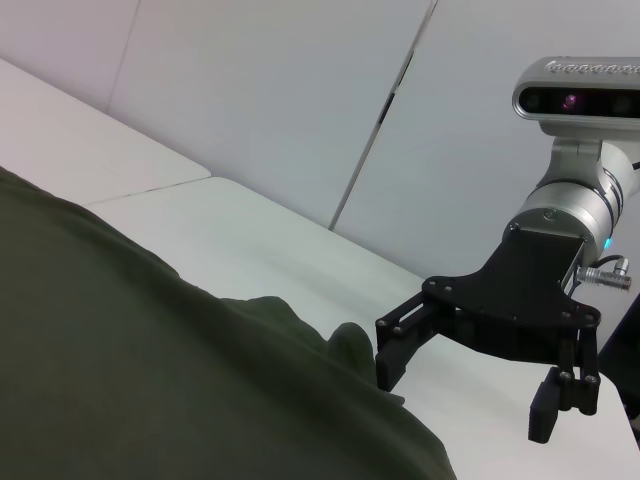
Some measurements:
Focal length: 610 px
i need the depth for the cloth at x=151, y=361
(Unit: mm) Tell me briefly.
406 millimeters or so.
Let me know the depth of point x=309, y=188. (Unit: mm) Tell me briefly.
It's roughly 831 millimeters from the lens.
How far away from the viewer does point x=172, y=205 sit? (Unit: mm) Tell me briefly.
It's about 679 millimeters away.
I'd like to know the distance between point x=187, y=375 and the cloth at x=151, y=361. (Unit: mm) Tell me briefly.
I'd say 25 millimeters.
